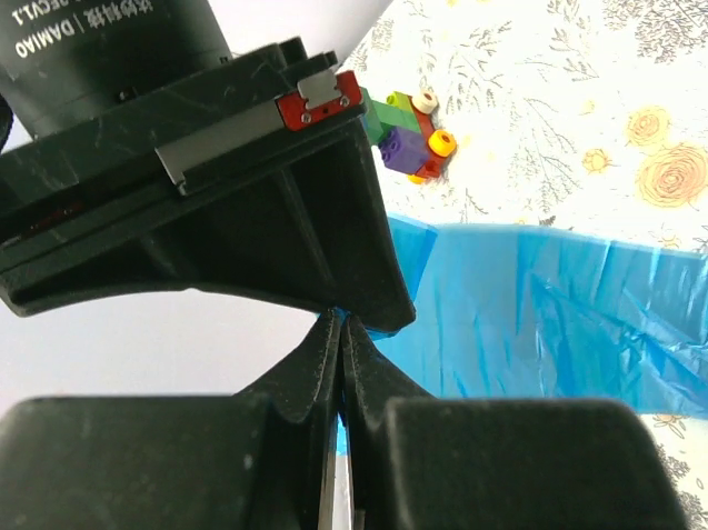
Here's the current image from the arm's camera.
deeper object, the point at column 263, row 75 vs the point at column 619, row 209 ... the point at column 619, row 209
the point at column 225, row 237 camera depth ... 12.2 cm
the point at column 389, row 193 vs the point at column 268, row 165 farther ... the point at column 389, row 193
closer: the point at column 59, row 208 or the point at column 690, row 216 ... the point at column 59, row 208
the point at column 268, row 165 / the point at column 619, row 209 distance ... 29.6 cm
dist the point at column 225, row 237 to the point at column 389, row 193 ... 46.1 cm
